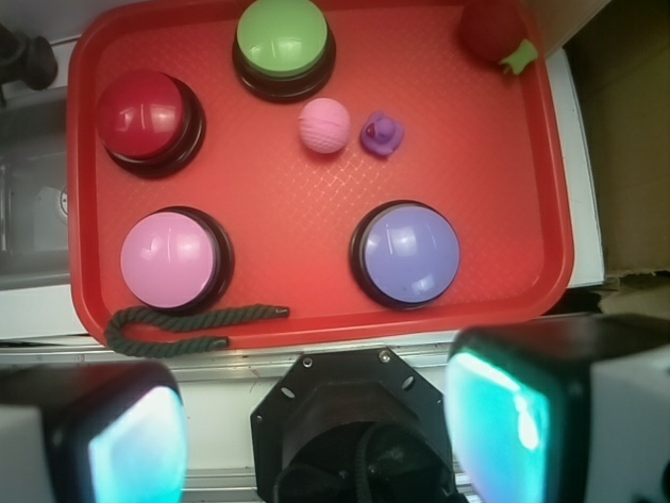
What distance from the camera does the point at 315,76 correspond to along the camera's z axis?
284 mm

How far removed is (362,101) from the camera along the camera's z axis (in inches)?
11.96

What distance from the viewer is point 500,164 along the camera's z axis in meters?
0.31

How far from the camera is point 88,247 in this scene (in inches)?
10.90

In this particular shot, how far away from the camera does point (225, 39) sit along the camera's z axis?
0.30m

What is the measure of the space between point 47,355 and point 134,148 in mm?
201

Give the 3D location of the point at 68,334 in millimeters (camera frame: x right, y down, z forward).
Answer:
(-232, 72, 282)

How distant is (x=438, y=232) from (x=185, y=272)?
186mm

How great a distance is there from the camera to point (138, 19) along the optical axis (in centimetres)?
29.1

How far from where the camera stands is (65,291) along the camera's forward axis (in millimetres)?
285

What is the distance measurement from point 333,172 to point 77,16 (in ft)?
0.91

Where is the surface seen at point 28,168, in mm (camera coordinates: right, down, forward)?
(-282, -77, 292)

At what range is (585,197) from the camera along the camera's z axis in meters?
0.32

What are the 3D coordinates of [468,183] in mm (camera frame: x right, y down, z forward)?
(115, -58, 304)

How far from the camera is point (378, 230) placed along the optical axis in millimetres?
260

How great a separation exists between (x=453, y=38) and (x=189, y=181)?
0.875 feet

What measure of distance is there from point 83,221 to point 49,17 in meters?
0.20

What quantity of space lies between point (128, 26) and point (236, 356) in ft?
1.01
